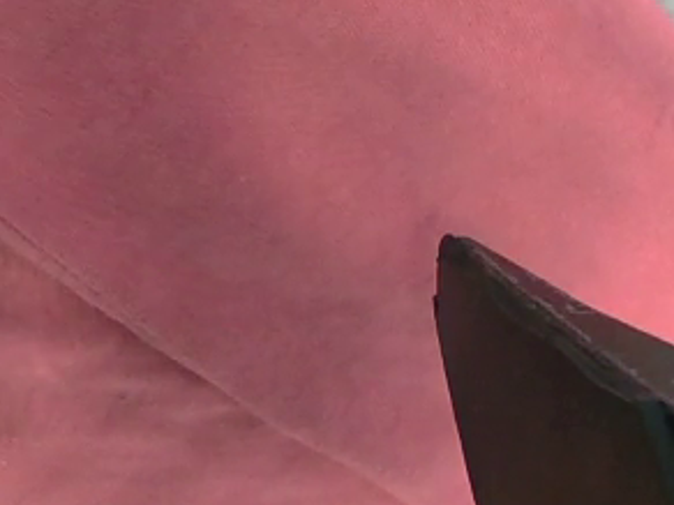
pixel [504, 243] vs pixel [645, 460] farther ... Pixel [504, 243]
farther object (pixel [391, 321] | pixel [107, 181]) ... Pixel [391, 321]
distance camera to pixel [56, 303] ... 15.7 cm
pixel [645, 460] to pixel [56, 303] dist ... 10.5 cm
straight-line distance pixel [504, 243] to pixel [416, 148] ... 2.9 cm
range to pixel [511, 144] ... 17.5 cm
